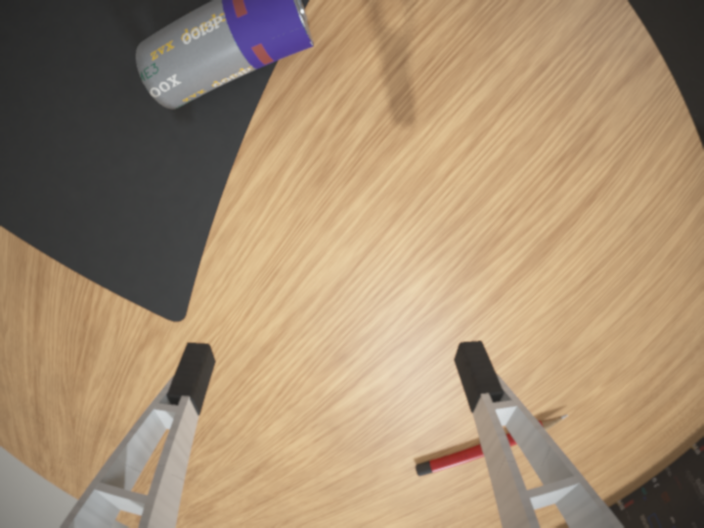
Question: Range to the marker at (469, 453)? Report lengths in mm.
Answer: Approx. 247 millimetres

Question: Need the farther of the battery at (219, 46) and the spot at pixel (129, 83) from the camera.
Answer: The spot at pixel (129, 83)

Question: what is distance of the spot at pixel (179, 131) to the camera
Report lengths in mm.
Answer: Approx. 139 millimetres

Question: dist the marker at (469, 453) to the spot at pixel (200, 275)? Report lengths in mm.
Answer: Approx. 243 millimetres

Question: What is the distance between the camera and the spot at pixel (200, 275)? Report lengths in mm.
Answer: Approx. 175 millimetres

